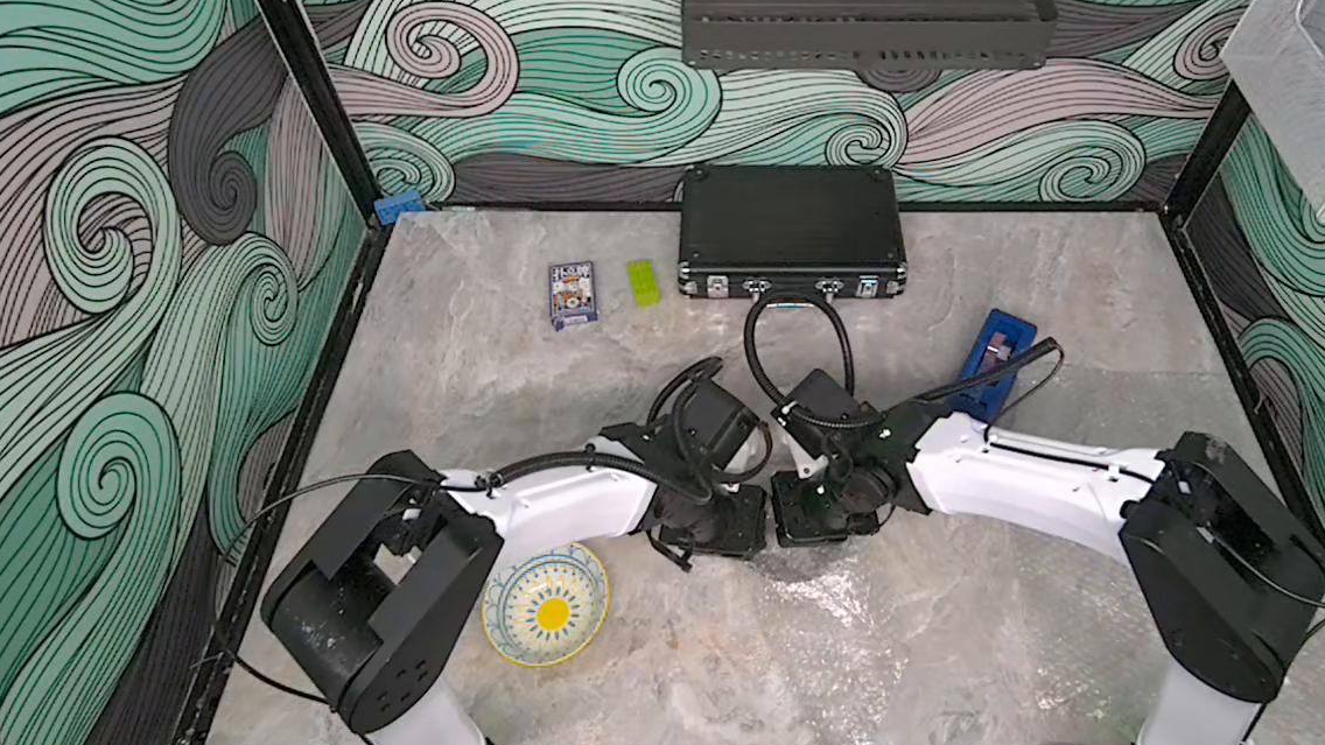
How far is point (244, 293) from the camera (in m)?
0.967
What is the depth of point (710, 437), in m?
0.723
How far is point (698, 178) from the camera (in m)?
1.202
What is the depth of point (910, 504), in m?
0.652
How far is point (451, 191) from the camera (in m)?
1.269
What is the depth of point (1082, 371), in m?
1.048
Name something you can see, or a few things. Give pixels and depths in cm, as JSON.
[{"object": "green toy brick", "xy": [642, 275], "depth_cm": 114.0}, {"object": "blue playing cards box", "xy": [568, 285], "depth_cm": 112.5}, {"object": "black hard case", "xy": [763, 232], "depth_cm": 114.6}, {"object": "yellow centre patterned bowl", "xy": [548, 616], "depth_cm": 85.5}, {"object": "blue toy brick", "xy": [390, 210], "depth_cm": 124.6}]
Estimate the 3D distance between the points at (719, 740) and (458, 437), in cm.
44.9
